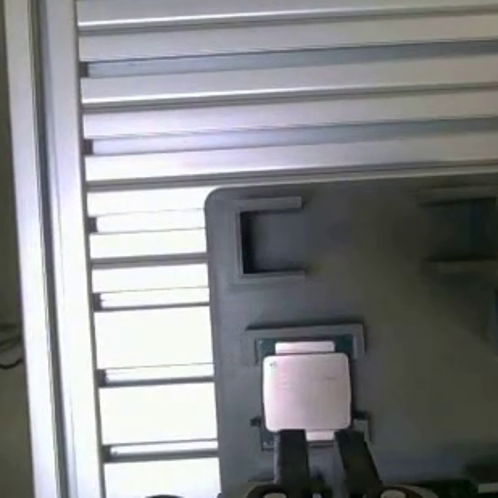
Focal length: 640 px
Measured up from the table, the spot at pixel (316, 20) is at zero millimetres.
